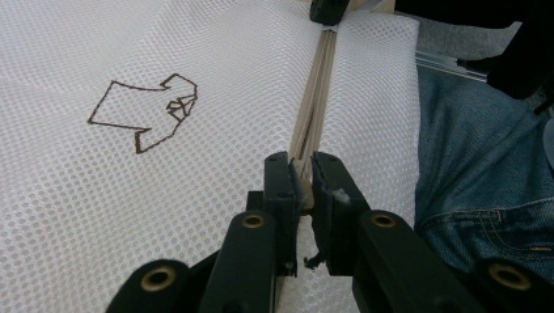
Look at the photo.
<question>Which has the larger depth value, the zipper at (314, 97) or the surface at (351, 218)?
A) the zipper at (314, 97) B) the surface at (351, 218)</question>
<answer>A</answer>
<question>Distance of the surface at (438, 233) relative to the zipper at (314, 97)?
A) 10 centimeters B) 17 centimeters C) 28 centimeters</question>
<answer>B</answer>
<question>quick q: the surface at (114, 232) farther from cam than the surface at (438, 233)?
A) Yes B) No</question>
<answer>B</answer>
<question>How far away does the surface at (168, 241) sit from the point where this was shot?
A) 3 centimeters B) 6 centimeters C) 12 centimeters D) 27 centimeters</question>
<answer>C</answer>
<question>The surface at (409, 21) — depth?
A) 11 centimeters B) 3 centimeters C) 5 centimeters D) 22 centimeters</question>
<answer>D</answer>
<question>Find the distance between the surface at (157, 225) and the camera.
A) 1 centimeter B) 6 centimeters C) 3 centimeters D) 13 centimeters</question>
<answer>D</answer>
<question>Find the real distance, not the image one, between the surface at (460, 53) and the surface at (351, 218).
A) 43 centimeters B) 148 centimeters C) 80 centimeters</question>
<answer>B</answer>
